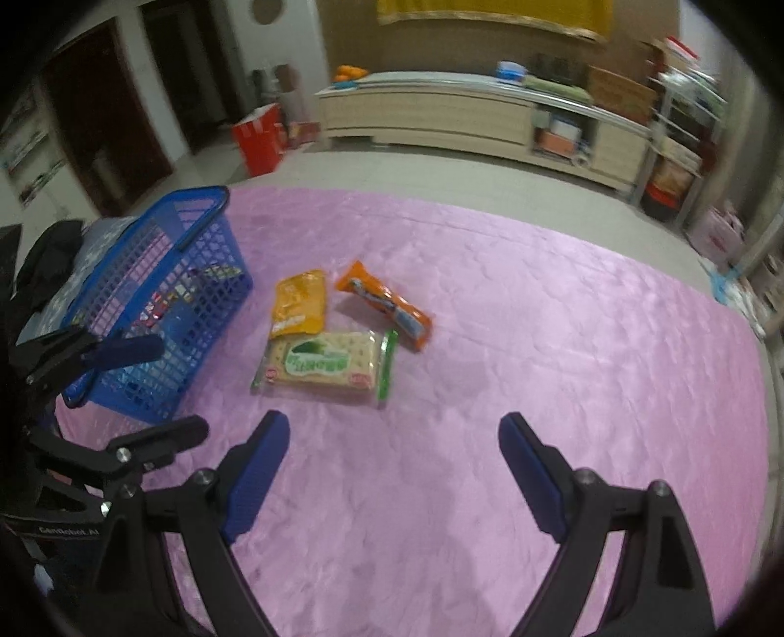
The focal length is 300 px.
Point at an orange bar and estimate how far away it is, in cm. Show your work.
Location: (385, 304)
Opposite edges: (344, 272), (430, 338)
Apparent span = √((430 - 344)² + (338 - 272)²) = 108 px
Real span ≈ 10.8 cm
Distance from the camera = focal length × real span / apparent span = 300 × 10.8 / 108 = 30.0 cm
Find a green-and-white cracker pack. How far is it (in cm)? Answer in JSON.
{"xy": [326, 365], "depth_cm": 25.7}
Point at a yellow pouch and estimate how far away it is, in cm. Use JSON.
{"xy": [300, 302], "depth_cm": 30.7}
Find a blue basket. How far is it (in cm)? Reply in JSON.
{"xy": [196, 255], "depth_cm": 22.4}
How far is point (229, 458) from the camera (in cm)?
7.7
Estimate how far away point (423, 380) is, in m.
0.256
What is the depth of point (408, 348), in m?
0.274
